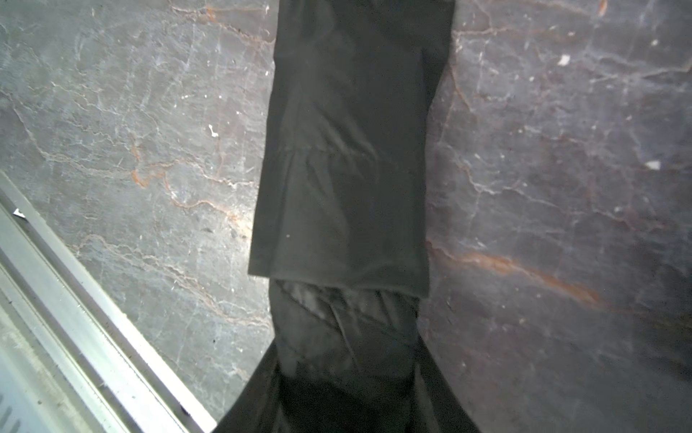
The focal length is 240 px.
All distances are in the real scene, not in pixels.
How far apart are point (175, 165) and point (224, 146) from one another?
0.03 m

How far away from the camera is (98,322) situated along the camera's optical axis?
15.3 centimetres

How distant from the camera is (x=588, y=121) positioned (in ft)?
0.34

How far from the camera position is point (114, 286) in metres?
0.15

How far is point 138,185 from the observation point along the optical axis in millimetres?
149

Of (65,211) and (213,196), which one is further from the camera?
(65,211)

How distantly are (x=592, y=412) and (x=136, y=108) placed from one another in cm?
27.4

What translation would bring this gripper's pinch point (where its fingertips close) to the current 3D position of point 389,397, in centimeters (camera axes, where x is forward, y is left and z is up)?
(-2.9, -1.3, 0.2)

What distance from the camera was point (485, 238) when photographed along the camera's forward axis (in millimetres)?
110

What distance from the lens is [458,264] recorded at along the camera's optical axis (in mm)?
111

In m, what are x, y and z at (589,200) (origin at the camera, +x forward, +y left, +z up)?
(0.103, -0.106, 0.004)

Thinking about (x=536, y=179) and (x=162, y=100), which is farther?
(x=162, y=100)

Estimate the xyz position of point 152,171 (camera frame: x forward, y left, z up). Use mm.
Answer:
(147, 114, 22)

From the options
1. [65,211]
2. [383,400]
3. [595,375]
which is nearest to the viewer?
[383,400]

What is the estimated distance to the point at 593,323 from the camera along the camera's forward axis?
10.1cm

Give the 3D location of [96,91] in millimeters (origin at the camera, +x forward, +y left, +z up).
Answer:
(159, 161, 72)

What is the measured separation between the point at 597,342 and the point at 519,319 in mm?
29

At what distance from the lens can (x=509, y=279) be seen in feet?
0.35

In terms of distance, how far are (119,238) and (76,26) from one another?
14.1 centimetres

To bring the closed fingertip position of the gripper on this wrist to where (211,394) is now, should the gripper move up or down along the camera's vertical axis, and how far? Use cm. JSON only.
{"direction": "down", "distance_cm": 4.4}

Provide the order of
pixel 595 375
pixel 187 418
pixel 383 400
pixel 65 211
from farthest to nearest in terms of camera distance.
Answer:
pixel 65 211 > pixel 187 418 > pixel 595 375 > pixel 383 400

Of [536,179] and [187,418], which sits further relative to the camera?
[187,418]

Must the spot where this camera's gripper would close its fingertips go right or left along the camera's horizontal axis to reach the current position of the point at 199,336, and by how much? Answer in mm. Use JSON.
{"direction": "left", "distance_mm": 80}

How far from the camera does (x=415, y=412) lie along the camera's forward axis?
0.06 meters

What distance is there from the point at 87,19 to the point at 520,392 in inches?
12.68

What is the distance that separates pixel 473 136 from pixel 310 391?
0.12 metres

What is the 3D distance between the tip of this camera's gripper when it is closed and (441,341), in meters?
0.05
